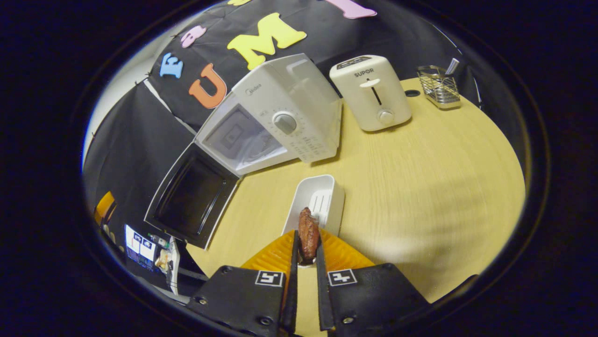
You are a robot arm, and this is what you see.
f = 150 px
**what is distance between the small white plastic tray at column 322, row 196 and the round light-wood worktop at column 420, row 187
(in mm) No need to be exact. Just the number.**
156

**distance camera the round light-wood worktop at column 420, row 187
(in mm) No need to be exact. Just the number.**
151

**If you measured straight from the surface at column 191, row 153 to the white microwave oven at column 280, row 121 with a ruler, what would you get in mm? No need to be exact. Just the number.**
360

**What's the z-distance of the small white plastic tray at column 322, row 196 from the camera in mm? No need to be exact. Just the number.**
239

